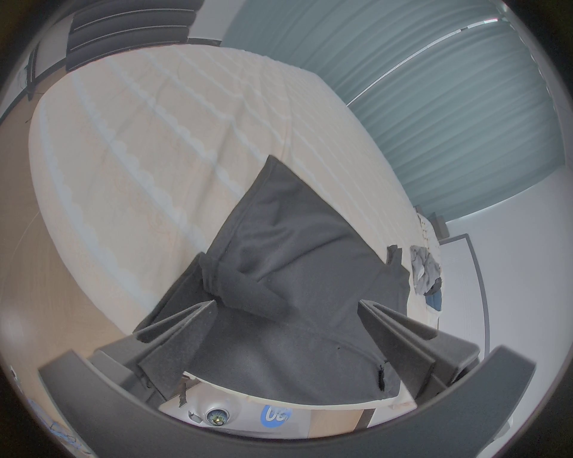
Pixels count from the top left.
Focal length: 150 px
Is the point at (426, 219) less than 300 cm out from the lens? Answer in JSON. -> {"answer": true}
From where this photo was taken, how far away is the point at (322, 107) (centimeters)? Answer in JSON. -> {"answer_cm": 50.2}
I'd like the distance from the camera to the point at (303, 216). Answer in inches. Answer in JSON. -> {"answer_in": 8.8}
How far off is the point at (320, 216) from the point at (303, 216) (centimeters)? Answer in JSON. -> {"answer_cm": 3.6}
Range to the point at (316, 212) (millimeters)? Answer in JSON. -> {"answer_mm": 243}
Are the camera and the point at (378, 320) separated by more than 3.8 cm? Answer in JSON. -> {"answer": true}
